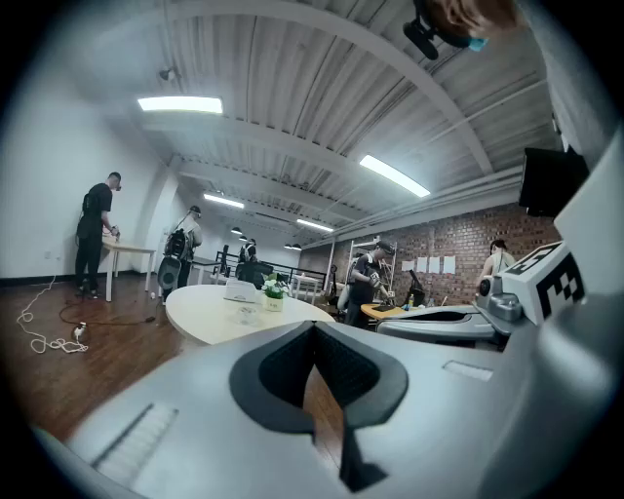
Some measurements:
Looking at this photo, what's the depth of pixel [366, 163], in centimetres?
about 149.6cm
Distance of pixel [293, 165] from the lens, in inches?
about 105.1in
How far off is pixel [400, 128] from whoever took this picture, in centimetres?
about 137.1cm
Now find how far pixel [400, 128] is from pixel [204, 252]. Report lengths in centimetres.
about 592.7cm
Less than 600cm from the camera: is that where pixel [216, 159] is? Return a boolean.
true
